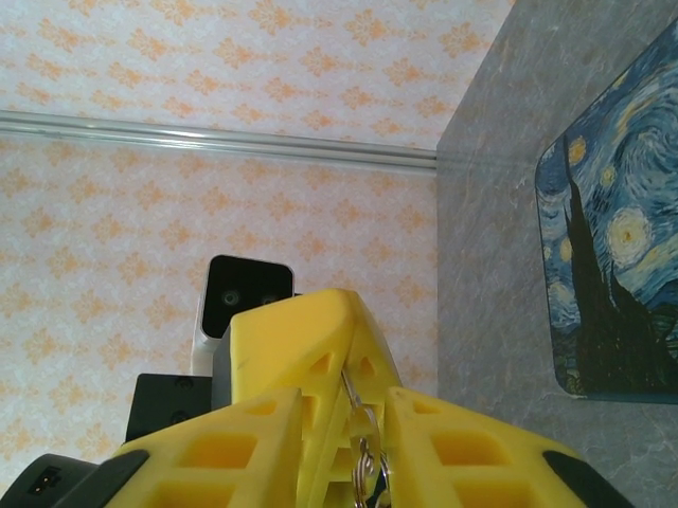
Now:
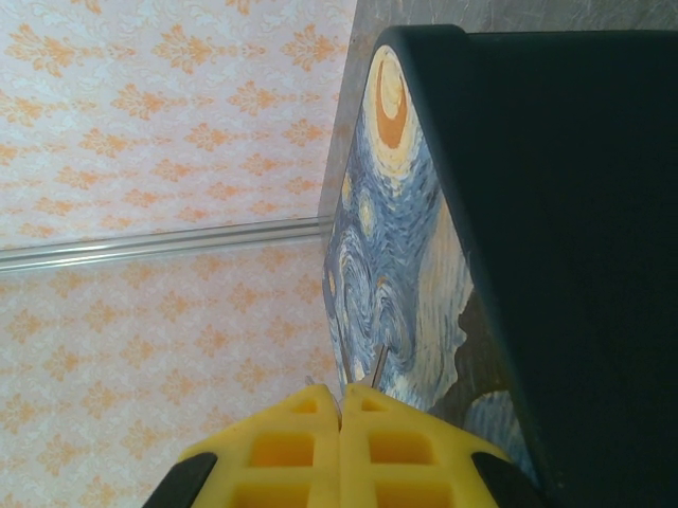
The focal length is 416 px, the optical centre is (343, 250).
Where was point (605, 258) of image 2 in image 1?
out of view
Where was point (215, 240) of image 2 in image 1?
[330, 153]
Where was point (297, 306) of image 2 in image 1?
[396, 232]
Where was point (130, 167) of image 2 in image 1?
[283, 50]
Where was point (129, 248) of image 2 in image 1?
[251, 144]
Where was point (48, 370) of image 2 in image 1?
[162, 238]
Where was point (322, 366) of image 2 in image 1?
[410, 294]
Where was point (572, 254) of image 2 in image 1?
out of view
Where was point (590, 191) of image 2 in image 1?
out of view
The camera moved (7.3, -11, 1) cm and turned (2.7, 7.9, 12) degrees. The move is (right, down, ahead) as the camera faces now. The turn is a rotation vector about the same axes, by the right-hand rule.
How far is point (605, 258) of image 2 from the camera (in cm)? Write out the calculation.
Same point in image 1: out of view, so can't triangulate
Estimated depth ~ 7.7 cm
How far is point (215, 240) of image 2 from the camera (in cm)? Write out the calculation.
Same point in image 1: (330, 153)
Lens distortion: small
Without the rotation = (330, 153) rotated by (-2.7, -7.9, -12) degrees = (255, 183)
Shift in y = 183 - 240 = -57 px
Pixels from centre = 183 - 250 = -67 px
Depth = (focal length * move down - pixels from centre * move ahead) / shift = (416 * (-11) - (-67) * 1) / (-57) = (-4576 - (-67)) / (-57) = -4509 / (-57) = 79.1 cm
